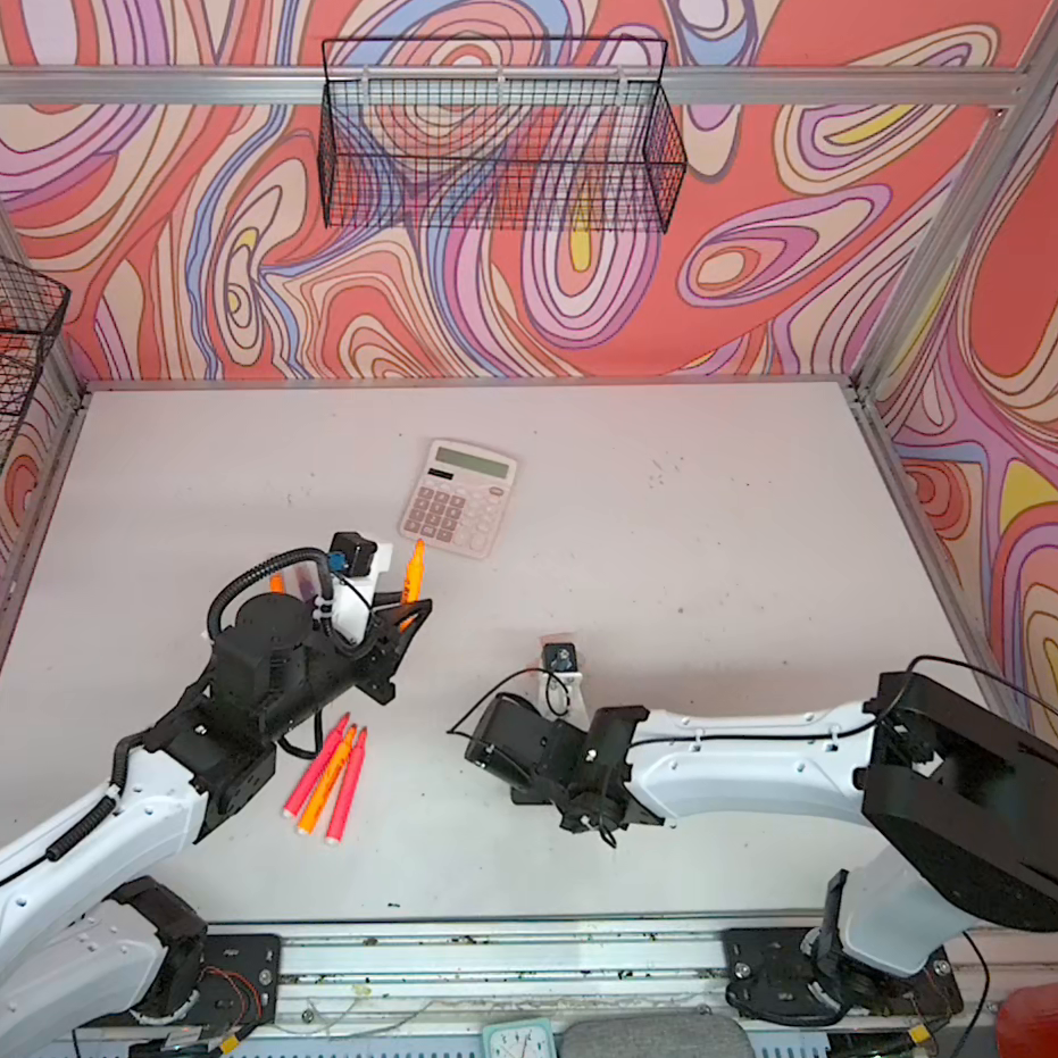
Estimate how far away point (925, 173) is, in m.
1.044
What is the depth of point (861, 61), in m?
0.945
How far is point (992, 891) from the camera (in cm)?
44.7
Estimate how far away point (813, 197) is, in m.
1.069
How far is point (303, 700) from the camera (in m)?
0.668
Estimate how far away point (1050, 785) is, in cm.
47.0
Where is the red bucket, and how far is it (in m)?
(1051, 1038), 0.713 m
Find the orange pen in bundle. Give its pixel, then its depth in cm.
(339, 755), 86.9 cm
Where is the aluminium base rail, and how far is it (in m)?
(400, 1014), 0.735 m
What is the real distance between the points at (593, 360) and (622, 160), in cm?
31.2
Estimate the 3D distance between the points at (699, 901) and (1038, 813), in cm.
40.1
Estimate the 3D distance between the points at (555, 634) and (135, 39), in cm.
81.1
